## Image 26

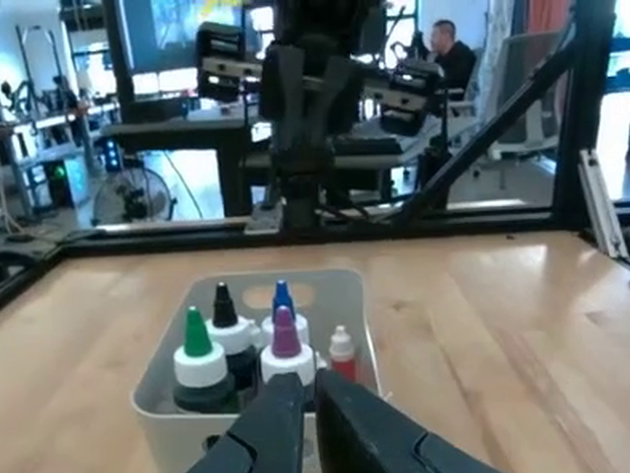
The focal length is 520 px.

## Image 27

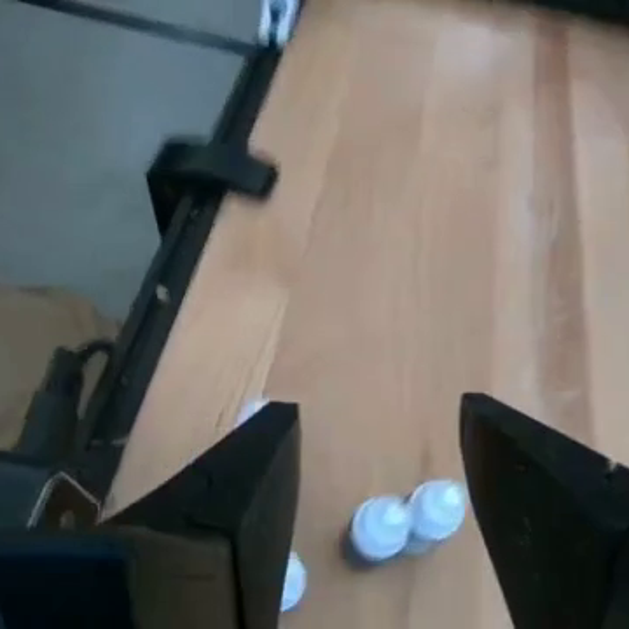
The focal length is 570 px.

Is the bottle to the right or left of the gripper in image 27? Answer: right
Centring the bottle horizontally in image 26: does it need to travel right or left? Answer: right
